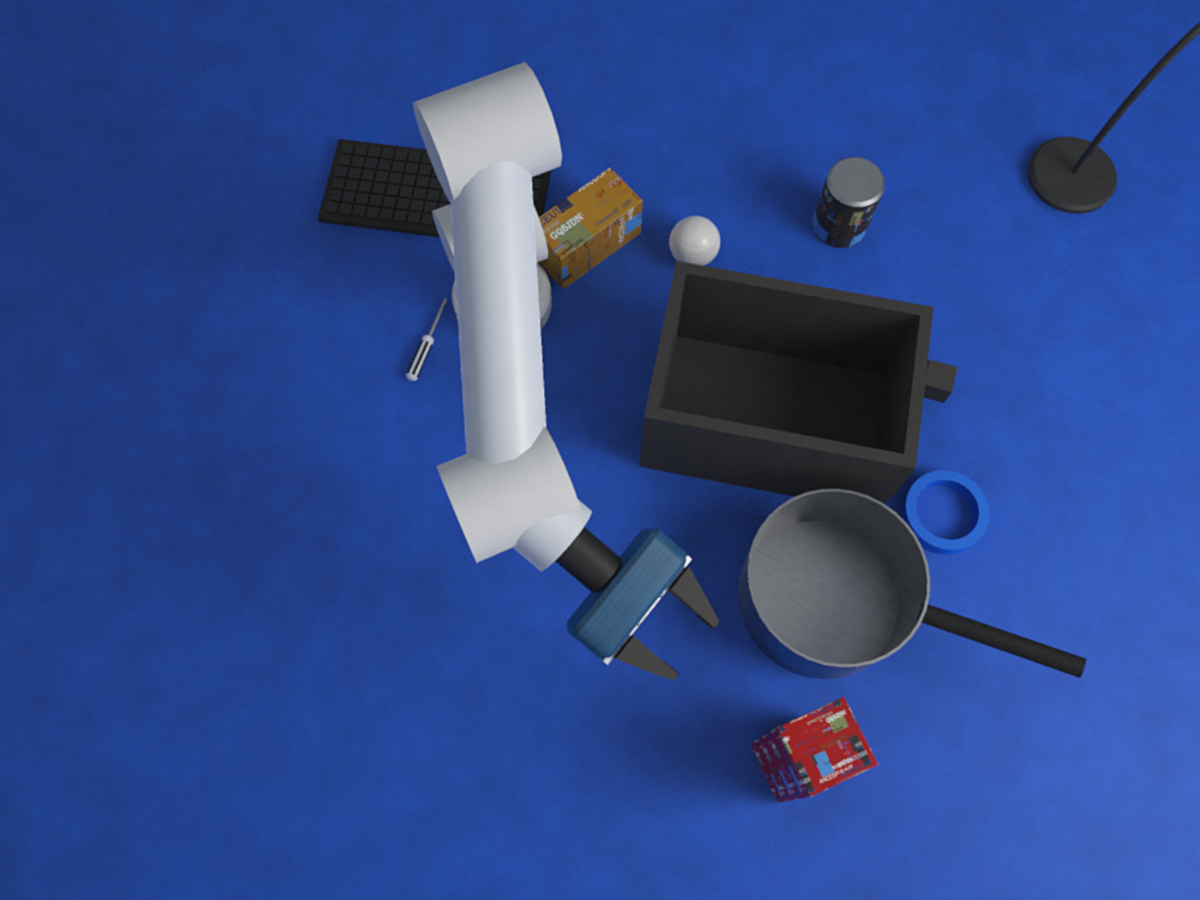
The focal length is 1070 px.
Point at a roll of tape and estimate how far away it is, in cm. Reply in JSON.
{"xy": [966, 491], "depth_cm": 131.0}
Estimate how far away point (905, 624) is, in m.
1.21
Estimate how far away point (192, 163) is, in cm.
149.3
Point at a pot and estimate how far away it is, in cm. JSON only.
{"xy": [851, 590], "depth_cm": 128.1}
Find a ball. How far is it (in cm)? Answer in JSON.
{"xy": [694, 240], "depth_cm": 137.7}
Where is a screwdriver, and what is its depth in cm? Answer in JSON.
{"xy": [423, 349], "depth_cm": 137.8}
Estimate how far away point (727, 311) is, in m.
1.31
